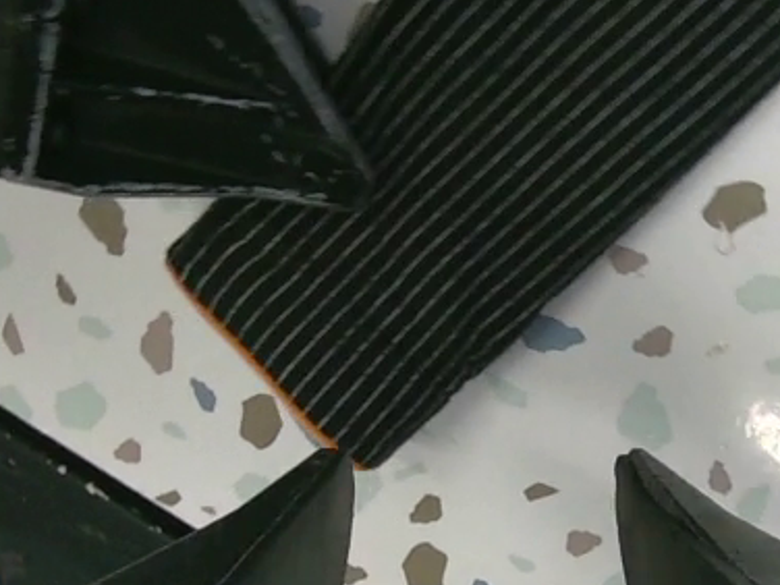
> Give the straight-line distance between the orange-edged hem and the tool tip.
I estimate 8.3 centimetres.
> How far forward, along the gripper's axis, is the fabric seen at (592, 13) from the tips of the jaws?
That'd be 10.8 centimetres.
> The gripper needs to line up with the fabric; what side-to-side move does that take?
Close to 2.6 centimetres right.
